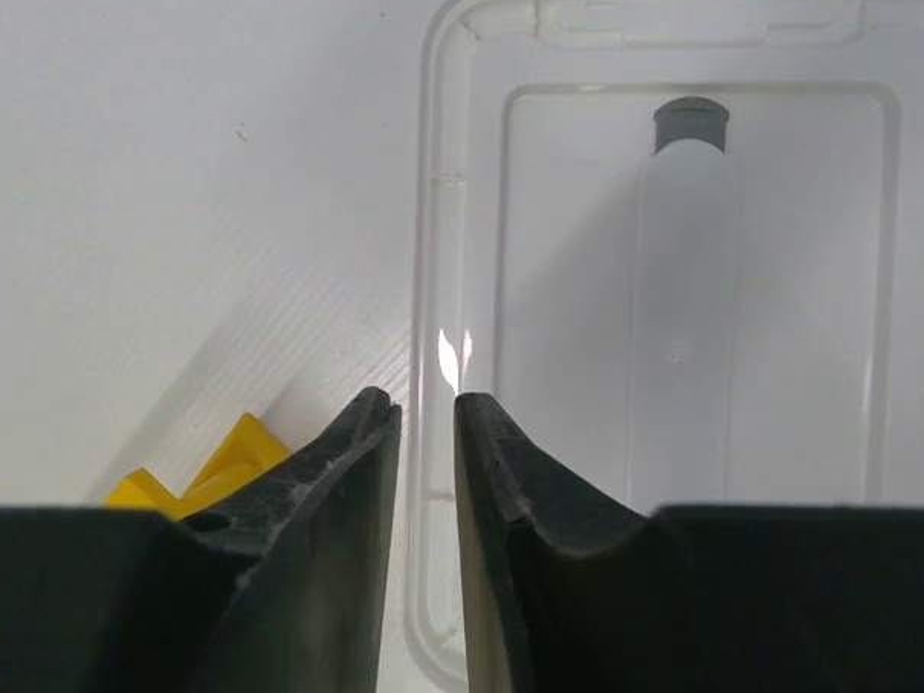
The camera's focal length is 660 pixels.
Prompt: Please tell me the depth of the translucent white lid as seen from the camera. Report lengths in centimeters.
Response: 27.0 cm

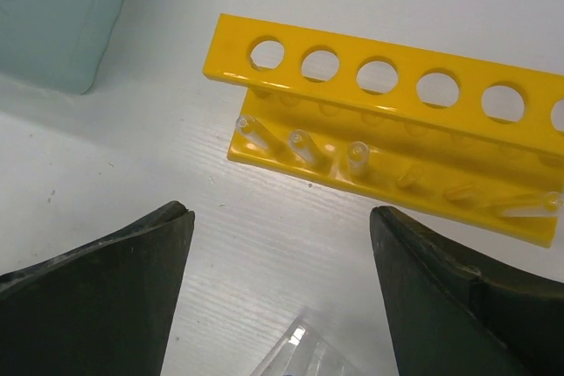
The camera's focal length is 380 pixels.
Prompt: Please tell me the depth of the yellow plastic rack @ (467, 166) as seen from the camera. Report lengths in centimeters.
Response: 25.7 cm

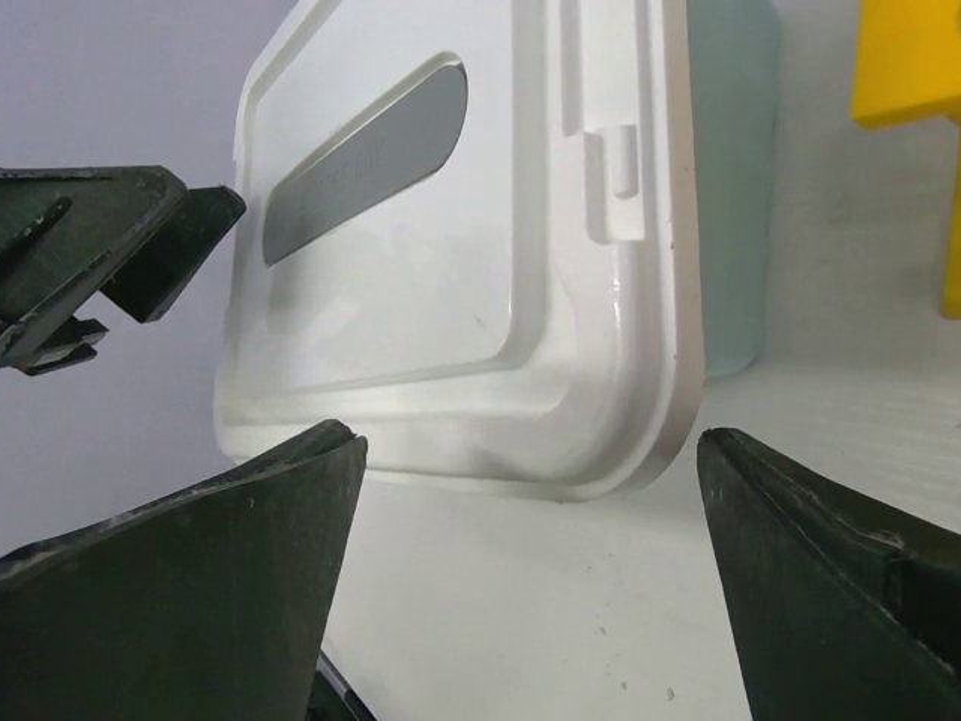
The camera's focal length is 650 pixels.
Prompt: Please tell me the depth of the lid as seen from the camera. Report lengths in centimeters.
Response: 17.7 cm

